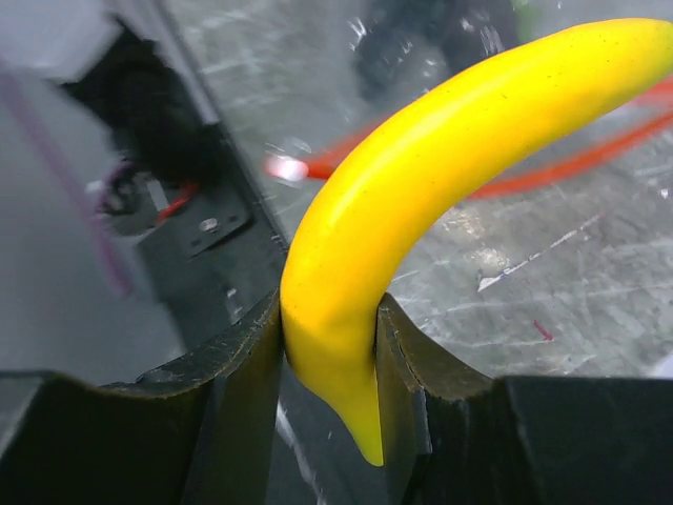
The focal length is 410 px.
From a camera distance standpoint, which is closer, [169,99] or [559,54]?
[559,54]

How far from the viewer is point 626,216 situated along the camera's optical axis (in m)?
0.293

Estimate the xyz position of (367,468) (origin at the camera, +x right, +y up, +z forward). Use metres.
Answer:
(0.016, -0.156, 0.294)

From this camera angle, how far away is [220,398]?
0.071m

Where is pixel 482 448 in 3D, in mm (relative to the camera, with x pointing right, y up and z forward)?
(14, -20, 41)

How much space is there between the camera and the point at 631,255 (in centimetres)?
28.7

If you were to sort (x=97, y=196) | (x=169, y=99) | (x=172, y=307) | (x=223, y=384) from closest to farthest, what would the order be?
(x=223, y=384) < (x=169, y=99) < (x=172, y=307) < (x=97, y=196)

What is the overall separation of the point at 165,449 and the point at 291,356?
7.9 centimetres

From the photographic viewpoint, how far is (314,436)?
309 millimetres

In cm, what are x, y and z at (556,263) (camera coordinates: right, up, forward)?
(15.3, -1.0, 29.8)

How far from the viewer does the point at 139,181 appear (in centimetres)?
39.9

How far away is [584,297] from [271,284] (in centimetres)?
23.7

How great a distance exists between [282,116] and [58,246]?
0.877ft

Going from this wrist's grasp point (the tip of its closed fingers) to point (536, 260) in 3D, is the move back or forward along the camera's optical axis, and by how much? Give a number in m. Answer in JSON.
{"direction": "forward", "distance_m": 0.153}

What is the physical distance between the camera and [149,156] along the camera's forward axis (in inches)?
12.65

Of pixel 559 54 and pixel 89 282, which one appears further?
pixel 89 282

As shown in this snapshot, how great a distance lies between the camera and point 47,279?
409 mm

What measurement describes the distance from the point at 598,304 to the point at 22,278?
1.699 ft

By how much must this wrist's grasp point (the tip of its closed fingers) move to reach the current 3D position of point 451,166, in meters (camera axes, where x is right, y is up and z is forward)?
(0.033, 0.040, -0.042)

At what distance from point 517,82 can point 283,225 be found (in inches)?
10.84

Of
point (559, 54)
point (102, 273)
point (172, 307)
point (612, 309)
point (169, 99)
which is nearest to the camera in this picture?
point (559, 54)

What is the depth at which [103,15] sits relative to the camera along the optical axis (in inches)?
9.85

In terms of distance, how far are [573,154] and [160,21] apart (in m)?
0.444

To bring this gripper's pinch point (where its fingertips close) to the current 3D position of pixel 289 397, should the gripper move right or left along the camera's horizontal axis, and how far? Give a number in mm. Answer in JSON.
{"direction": "left", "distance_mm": 38}

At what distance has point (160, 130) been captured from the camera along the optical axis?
12.33 inches

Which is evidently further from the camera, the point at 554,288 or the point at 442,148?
the point at 554,288

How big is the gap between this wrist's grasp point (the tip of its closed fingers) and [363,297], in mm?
31
